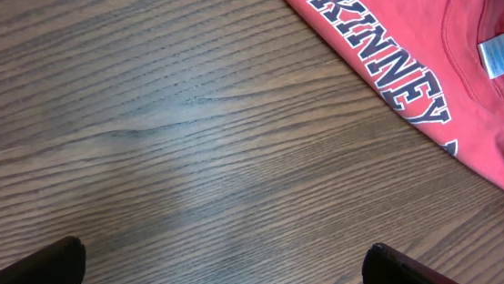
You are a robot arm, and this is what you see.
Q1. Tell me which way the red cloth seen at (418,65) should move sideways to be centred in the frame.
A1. left

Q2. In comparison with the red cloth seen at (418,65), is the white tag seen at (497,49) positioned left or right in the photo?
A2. right

